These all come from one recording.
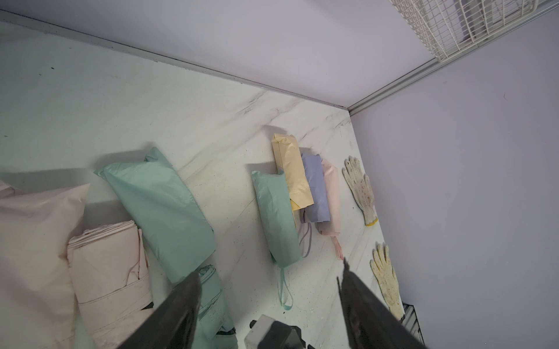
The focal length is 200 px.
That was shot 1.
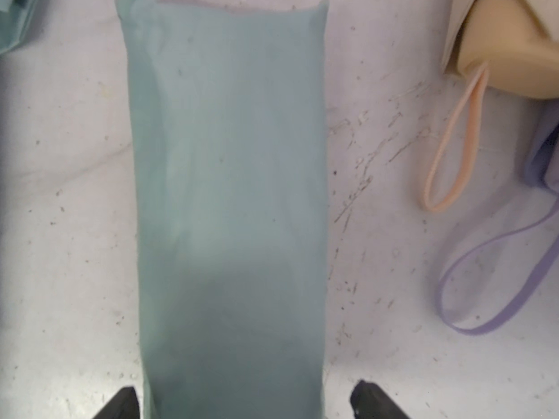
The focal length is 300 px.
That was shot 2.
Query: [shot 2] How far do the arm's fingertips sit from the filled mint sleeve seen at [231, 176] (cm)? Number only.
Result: 7.0
